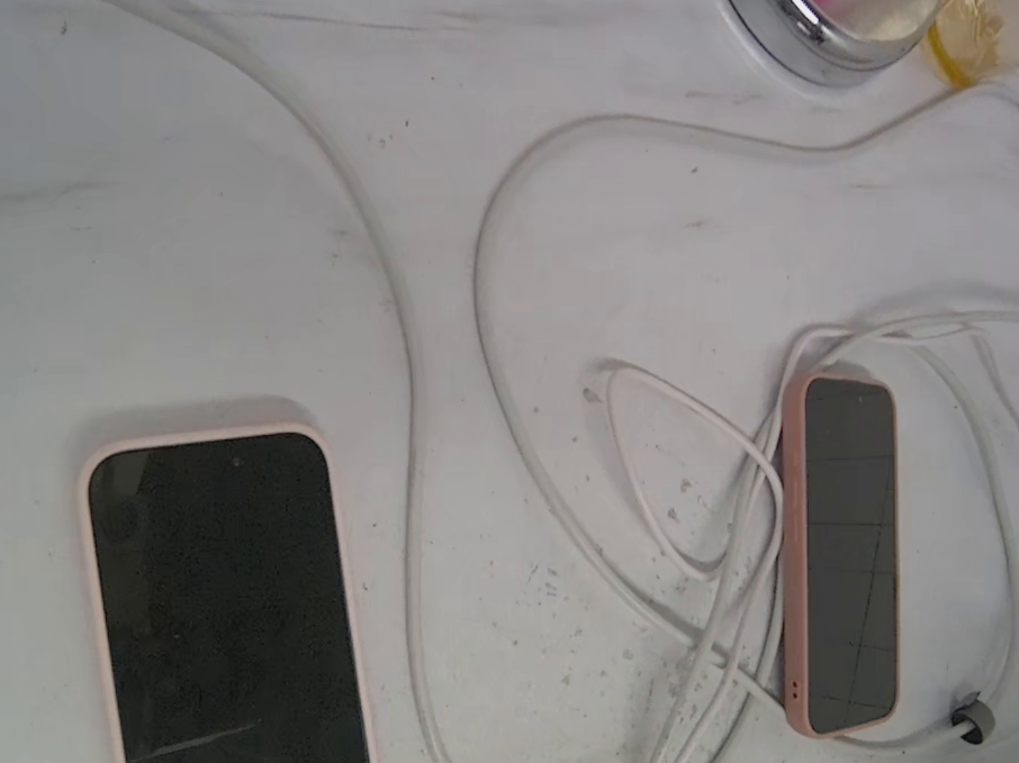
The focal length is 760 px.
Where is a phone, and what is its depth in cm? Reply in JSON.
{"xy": [224, 612], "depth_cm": 23.1}
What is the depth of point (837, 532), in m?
0.332
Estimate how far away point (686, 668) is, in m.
0.317
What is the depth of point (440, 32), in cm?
27.2
